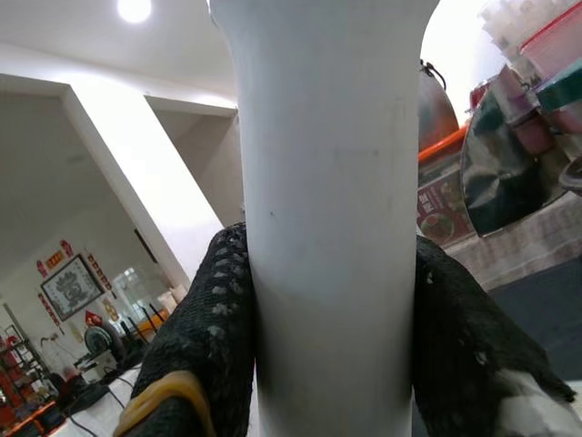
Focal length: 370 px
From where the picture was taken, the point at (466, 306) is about 6.1cm away.
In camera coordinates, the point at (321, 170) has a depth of 6.1cm.
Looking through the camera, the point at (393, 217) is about 6.4cm away.
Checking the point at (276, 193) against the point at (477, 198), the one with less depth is the point at (276, 193).
